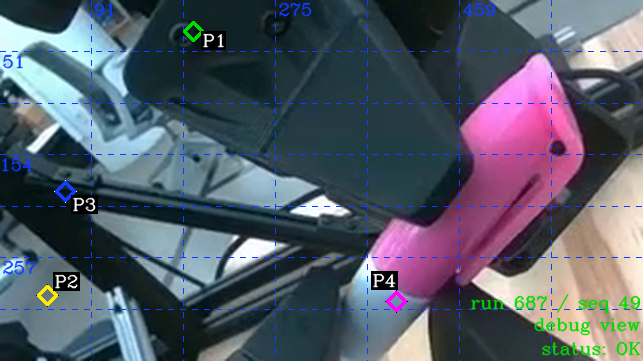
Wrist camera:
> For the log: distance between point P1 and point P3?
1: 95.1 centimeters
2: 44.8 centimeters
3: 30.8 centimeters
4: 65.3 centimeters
2: 44.8 centimeters
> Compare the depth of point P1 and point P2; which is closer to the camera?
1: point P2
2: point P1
2: point P1
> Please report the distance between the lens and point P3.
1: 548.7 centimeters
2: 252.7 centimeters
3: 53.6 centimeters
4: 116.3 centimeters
3: 53.6 centimeters
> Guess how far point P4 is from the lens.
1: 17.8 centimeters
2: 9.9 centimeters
2: 9.9 centimeters
